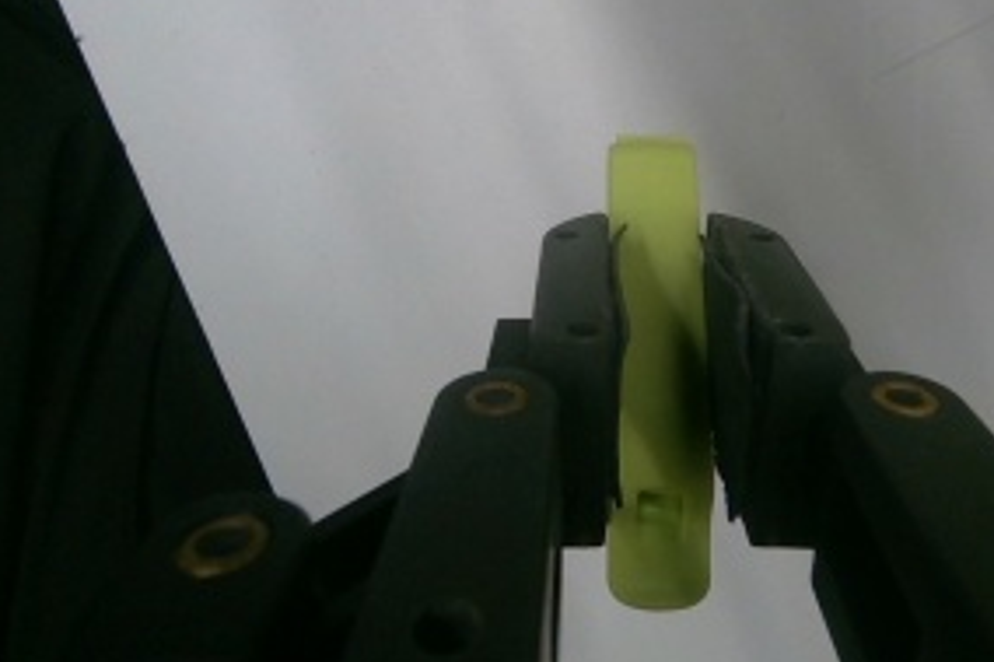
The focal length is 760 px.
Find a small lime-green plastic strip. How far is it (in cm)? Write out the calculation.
Location: (663, 516)
Edge pixels: (661, 138), (661, 607)
Apparent size = 607 - 138 = 469 px
True size ≈ 5.9 cm
Depth = focal length · true size / apparent size = 760 · 5.9 / 469 = 9.6 cm
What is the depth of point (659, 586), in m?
0.091
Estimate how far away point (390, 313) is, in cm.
22.6
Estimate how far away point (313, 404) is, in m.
0.224
